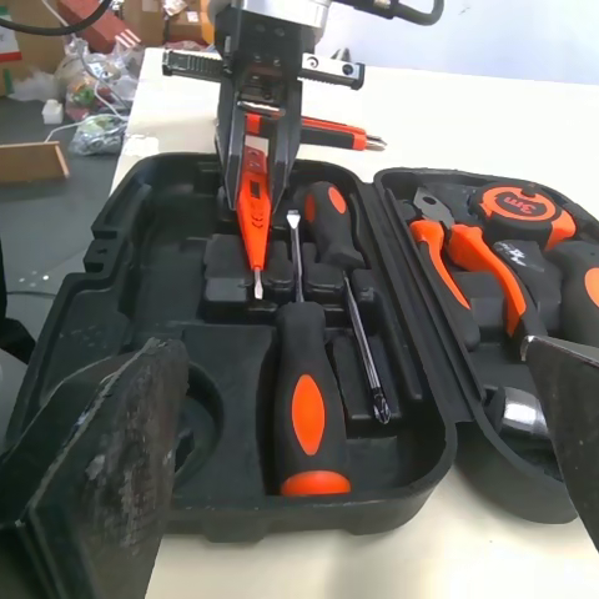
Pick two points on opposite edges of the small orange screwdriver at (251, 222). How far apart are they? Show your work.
Actual span ≈ 1.6 cm
Opposite edges: (238, 222), (270, 222)
Apparent span = 270 - 238 = 32 px
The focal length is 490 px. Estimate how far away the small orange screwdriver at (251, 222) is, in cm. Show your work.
Depth = focal length * actual span / apparent span = 490 * 1.6 / 32 = 24.5 cm
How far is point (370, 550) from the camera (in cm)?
16.2
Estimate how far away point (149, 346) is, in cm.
8.8
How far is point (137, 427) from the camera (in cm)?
7.2
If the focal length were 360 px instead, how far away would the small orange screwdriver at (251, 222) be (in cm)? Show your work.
Depth = focal length * actual span / apparent span = 360 * 1.6 / 32 = 18.0 cm
